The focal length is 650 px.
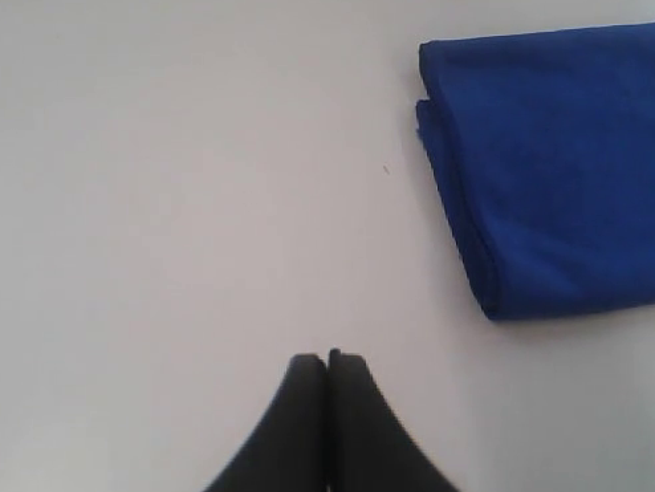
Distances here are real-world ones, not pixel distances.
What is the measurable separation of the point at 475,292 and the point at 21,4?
37.1 cm

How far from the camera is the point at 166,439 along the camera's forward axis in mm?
317

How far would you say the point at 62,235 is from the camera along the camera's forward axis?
36.9 centimetres

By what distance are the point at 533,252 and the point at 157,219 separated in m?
0.213

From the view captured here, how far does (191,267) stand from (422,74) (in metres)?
0.198

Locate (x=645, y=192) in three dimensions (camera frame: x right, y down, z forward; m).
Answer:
(0.184, -0.031, 0.383)

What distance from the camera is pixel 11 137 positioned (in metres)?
0.401

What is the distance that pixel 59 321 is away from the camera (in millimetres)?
344

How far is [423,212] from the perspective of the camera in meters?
0.387

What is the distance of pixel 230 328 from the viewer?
0.346 m

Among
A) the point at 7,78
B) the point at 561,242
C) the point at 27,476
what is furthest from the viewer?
the point at 7,78

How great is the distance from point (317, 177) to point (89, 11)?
21.4 cm

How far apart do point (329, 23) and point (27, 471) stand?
0.336 meters

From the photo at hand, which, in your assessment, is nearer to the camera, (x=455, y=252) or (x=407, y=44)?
(x=455, y=252)

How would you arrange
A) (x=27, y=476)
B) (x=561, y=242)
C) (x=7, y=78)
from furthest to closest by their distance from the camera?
1. (x=7, y=78)
2. (x=561, y=242)
3. (x=27, y=476)

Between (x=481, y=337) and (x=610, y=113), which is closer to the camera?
(x=481, y=337)

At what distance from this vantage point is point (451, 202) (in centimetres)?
38.3

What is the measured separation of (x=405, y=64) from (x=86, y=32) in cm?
22.1

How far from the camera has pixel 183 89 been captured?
426 mm

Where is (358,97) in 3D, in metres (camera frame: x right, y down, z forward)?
(0.021, -0.098, 0.429)

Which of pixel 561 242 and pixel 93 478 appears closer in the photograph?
pixel 93 478

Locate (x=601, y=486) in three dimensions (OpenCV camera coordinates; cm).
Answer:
(12.8, 11.2, 31.5)

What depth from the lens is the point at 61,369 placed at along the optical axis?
0.331 m
